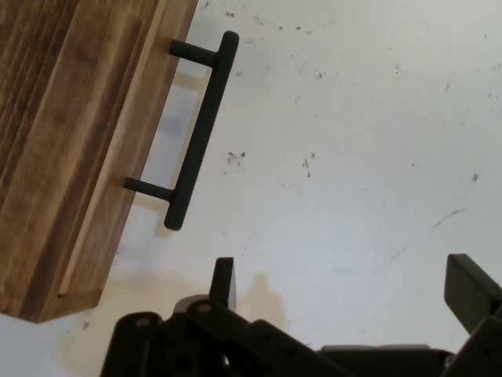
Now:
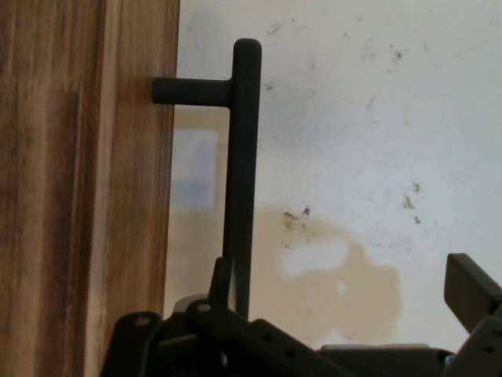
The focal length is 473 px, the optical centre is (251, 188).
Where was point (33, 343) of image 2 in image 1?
[85, 136]
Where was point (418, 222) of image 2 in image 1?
[309, 177]
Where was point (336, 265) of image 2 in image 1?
[253, 192]
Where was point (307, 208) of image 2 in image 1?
[243, 153]
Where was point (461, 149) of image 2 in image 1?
[344, 140]
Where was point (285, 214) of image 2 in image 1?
[229, 153]
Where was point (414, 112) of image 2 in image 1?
[322, 112]
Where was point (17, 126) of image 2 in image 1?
[107, 29]
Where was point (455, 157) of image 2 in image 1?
[339, 144]
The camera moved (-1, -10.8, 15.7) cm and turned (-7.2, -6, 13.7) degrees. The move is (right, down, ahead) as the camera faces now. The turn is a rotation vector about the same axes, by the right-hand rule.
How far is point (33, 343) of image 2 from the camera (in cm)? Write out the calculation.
Same point in image 1: (85, 136)
Lens distortion: small
Corrected for the turn = (85, 136) rotated by (7.2, 6, -13.7) degrees = (122, 113)
Disparity in y = 113 - 343 = -230 px
Pixels from centre = 113 - 188 = -75 px
Depth = (focal length * move down - pixels from centre * move ahead) / disparity = (473 * (-10.8) - (-75) * 15.7) / (-230) = (-5108.4 - (-1177.5)) / (-230) = -3930.9 / (-230) = 17.1 cm
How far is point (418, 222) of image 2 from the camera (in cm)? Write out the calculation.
Same point in image 1: (309, 177)
Lens distortion: small
Corrected for the turn = (309, 177) rotated by (7.2, 6, -13.7) degrees = (349, 97)
Disparity in y = 97 - 222 = -125 px
Pixels from centre = 97 - 188 = -91 px
Depth = (focal length * move down - pixels from centre * move ahead) / disparity = (473 * (-10.8) - (-91) * 15.7) / (-125) = (-5108.4 - (-1428.7)) / (-125) = -3679.7 / (-125) = 29.4 cm
